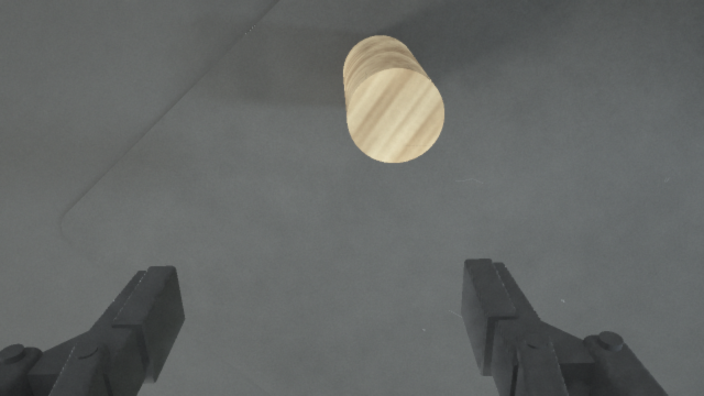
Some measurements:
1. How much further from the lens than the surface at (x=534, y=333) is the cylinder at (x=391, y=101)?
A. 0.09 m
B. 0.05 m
B. 0.05 m
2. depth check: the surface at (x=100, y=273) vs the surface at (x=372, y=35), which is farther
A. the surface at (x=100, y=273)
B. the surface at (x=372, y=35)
A. the surface at (x=100, y=273)
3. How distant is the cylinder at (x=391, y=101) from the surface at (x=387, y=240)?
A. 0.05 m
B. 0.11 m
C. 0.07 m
B. 0.11 m
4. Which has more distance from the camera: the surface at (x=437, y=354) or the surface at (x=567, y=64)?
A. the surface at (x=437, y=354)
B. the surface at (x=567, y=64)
A. the surface at (x=437, y=354)
